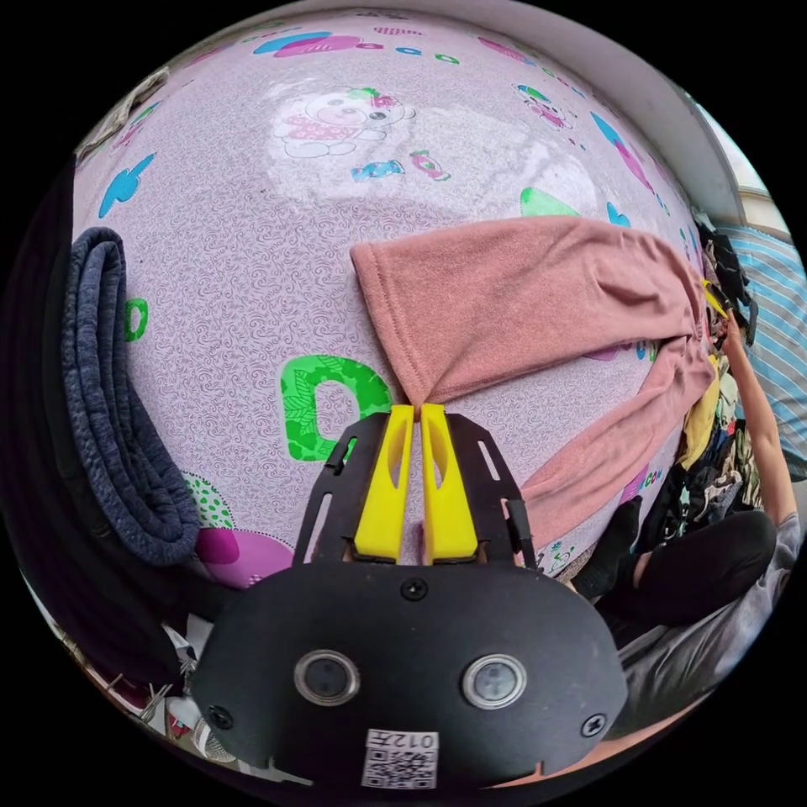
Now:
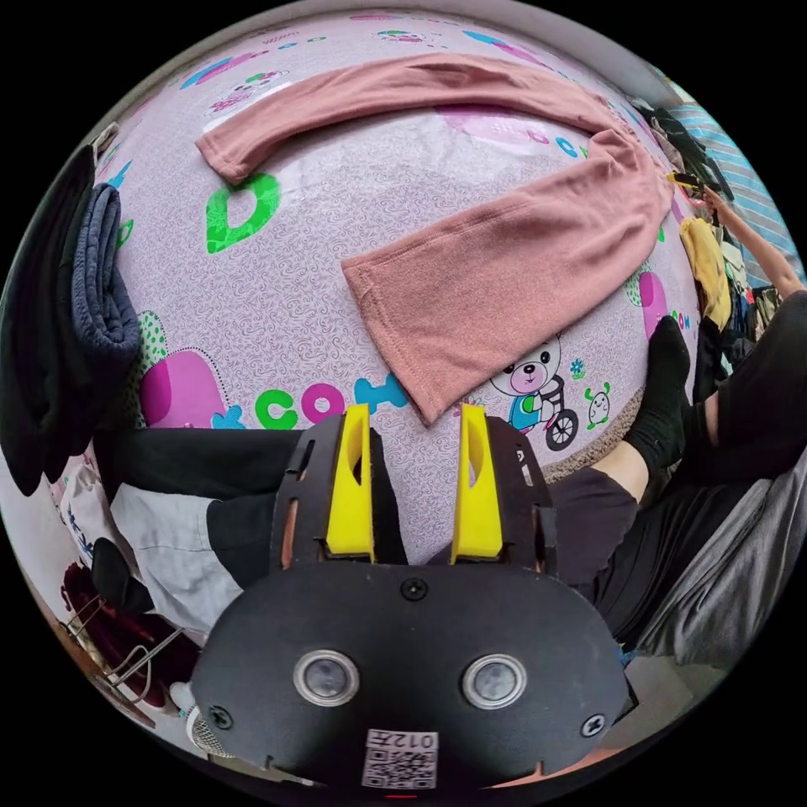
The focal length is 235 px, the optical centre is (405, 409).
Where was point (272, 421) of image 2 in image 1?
hidden
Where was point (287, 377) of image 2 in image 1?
hidden
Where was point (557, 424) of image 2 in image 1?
hidden
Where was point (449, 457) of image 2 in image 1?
hidden
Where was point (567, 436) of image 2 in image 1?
hidden
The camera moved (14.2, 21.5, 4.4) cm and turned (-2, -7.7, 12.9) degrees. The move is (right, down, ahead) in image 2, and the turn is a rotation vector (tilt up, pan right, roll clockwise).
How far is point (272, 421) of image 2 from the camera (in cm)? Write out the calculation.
Same point in image 1: hidden, so can't triangulate
Depth by eye ≈ 21.3 cm
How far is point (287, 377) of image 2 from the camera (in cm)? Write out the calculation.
Same point in image 1: hidden, so can't triangulate
Depth by eye ≈ 20.6 cm
